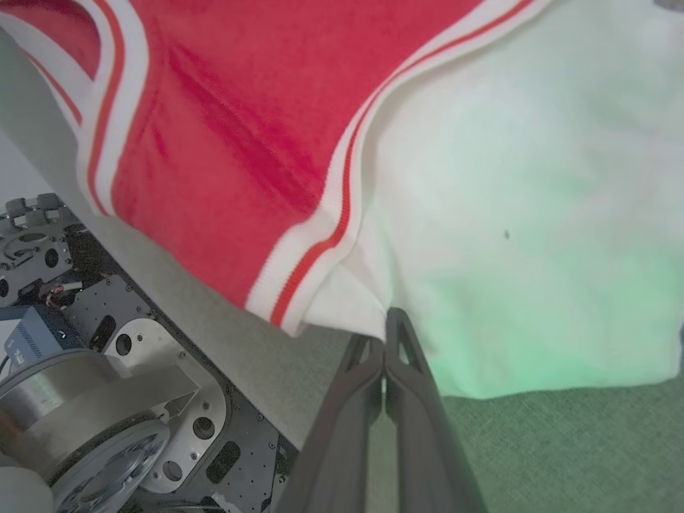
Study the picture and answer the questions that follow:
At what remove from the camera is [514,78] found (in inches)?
3.85

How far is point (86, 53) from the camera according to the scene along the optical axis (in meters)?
0.146

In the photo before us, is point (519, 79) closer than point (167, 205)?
Yes

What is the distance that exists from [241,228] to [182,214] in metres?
0.024

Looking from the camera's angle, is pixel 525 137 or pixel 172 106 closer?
pixel 525 137

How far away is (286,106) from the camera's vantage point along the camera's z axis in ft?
0.403

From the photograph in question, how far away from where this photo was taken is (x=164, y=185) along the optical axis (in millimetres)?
131

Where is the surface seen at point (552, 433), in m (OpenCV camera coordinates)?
(0.077, 0.065, 0.120)

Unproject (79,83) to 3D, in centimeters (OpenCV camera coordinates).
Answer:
(-10.5, -6.9, 14.7)

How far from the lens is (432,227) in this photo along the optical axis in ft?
0.357

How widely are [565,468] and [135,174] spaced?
19.3cm

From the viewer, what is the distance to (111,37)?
132 millimetres

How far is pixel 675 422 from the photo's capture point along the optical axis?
0.103m

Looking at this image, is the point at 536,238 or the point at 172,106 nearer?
the point at 536,238

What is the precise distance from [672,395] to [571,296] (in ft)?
0.179

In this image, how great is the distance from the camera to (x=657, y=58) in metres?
0.083

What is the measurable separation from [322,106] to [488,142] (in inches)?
2.20

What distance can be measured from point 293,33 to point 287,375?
13.7 centimetres

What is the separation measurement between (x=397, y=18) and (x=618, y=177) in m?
0.082

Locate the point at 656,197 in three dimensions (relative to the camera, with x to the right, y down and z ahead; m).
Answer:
(0.087, -0.016, 0.086)

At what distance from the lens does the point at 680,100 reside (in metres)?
0.081
